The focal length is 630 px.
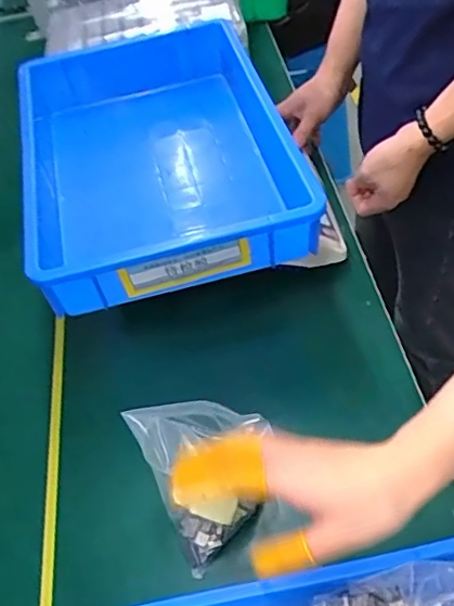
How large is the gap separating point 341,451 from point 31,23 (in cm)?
136.9

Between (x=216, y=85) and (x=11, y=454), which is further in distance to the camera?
(x=216, y=85)

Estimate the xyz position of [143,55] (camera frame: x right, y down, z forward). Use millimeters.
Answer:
(-117, -345, 897)

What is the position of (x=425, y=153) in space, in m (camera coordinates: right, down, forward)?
(0.220, -0.165, 0.706)

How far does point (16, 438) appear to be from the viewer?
70.8 centimetres

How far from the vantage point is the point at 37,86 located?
0.883 m

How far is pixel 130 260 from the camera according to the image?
1.936 feet

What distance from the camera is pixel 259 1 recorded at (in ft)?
4.037

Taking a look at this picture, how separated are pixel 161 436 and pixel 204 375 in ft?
0.712

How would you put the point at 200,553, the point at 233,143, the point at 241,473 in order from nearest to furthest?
the point at 241,473, the point at 200,553, the point at 233,143

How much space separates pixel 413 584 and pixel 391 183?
1.461ft

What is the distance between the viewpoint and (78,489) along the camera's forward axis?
0.630 m

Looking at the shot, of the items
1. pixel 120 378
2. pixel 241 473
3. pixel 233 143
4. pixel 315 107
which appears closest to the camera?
pixel 241 473

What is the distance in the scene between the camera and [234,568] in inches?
22.39

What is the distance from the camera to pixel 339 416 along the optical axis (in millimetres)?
720

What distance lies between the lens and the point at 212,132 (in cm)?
83.5

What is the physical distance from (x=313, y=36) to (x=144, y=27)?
0.958 metres

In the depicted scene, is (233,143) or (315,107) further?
(315,107)

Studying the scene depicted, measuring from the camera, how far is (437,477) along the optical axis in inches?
15.27

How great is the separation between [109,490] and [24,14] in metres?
1.257

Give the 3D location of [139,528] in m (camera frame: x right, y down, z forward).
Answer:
(-0.088, 0.227, 0.620)

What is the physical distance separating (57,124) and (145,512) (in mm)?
553

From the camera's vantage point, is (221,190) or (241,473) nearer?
(241,473)
